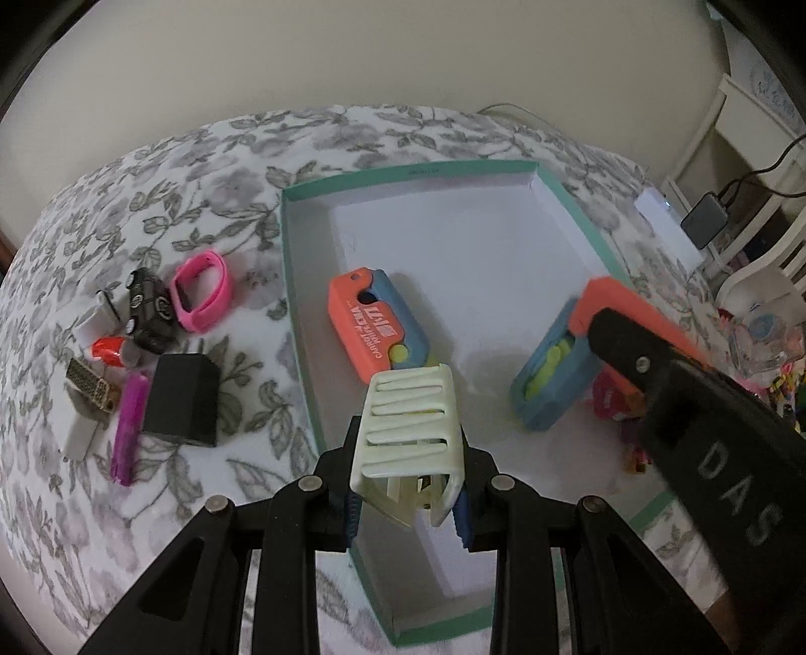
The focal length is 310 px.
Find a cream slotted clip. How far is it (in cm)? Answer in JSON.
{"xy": [409, 453], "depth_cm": 8.0}
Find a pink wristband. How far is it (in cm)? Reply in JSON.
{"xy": [197, 319], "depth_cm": 16.9}
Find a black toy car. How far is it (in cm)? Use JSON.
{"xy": [152, 317], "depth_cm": 15.2}
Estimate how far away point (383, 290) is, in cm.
17.2
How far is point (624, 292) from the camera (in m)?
0.098
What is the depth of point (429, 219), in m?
0.223
